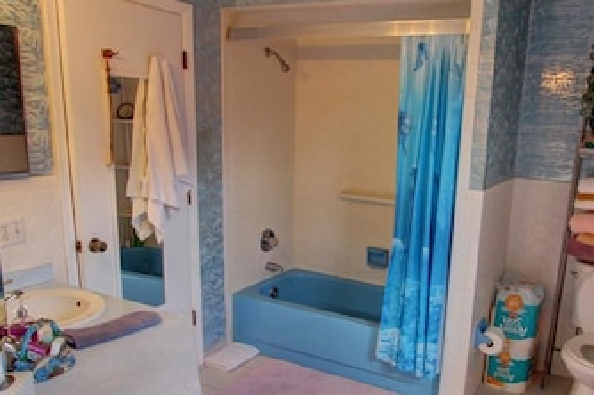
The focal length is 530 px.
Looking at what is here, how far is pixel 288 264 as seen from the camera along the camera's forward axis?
13.6 feet

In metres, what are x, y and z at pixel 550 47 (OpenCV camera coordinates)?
(1.52, -0.90, 3.07)

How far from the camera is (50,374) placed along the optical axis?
1.58 metres

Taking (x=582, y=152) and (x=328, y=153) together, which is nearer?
(x=582, y=152)

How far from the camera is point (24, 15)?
237 centimetres

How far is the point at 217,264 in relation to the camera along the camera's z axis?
348 cm

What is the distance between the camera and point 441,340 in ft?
9.41

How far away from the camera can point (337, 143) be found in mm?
3897

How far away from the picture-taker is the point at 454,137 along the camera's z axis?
8.93ft

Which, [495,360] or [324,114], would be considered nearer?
[495,360]

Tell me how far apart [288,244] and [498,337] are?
1.78m

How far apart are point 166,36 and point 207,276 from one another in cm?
142

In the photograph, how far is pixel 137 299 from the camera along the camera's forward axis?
117 inches

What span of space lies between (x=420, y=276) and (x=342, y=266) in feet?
3.73

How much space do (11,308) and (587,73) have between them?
3074 millimetres

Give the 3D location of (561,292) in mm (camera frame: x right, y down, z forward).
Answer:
(1659, 595, 3095)

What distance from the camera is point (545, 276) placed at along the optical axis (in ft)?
10.5

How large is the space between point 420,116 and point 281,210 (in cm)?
148

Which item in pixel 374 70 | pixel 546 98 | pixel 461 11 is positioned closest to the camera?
pixel 461 11

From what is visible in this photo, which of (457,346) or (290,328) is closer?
(457,346)

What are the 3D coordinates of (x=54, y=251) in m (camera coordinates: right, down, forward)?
(-1.08, 0.26, 2.56)

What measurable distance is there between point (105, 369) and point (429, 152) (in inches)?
76.3

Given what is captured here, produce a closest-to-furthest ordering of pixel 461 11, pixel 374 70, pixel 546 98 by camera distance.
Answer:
pixel 461 11
pixel 546 98
pixel 374 70
